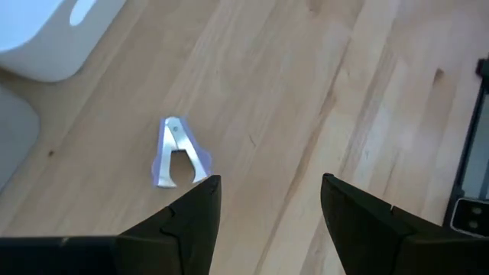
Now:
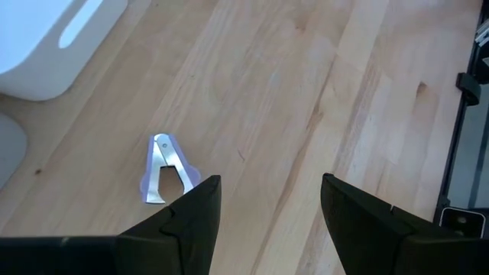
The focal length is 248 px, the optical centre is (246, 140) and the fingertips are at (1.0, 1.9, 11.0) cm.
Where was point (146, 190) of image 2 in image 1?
[157, 174]
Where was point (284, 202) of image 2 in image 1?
[295, 188]
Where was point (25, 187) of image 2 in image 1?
[38, 169]
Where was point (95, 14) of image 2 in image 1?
out of view
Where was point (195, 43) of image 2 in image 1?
[207, 25]
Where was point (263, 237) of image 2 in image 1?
[273, 223]
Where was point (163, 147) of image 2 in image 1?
[174, 131]
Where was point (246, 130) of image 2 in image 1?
[257, 114]
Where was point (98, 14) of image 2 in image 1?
out of view
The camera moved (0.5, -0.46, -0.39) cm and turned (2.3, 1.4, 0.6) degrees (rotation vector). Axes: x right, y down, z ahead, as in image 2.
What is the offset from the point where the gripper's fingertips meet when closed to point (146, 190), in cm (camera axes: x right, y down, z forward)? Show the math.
Match in image 1: (157, 174)
Lens distortion: small
With the camera's turn undone = (157, 174) rotated by (-2.3, -1.4, -0.6) degrees = (150, 186)
Shift in x = 150 - 146 = 4 px, too small to triangulate
Estimated depth ~ 18.2 cm
Right of the camera = (x - centre x) * depth / focal length = (146 - 246) * 18.2 / 248 = -7.3 cm
Down from the camera = (y - centre y) * depth / focal length = (190 - 140) * 18.2 / 248 = 3.7 cm
Offset = (right, down, depth) - fingertips = (-7.3, 3.7, 18.2) - (1.0, 1.9, 11.0) = (-8.3, 1.8, 7.2) cm
Would the fingertips close on that exact spot? no
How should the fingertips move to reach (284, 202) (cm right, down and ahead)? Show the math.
Match in image 1: (295, 188)
Lens distortion: small
With the camera's turn undone = (295, 188) rotated by (-2.3, -1.4, -0.6) degrees = (290, 198)
Shift in x = 290 - 284 = 6 px, too small to triangulate
Estimated depth ~ 24.3 cm
Right of the camera = (x - centre x) * depth / focal length = (284 - 246) * 24.3 / 248 = 3.7 cm
Down from the camera = (y - centre y) * depth / focal length = (202 - 140) * 24.3 / 248 = 6.1 cm
Offset = (right, down, depth) - fingertips = (3.7, 6.1, 24.3) - (1.0, 1.9, 11.0) = (2.7, 4.2, 13.3) cm
Would the fingertips close on that exact spot? no
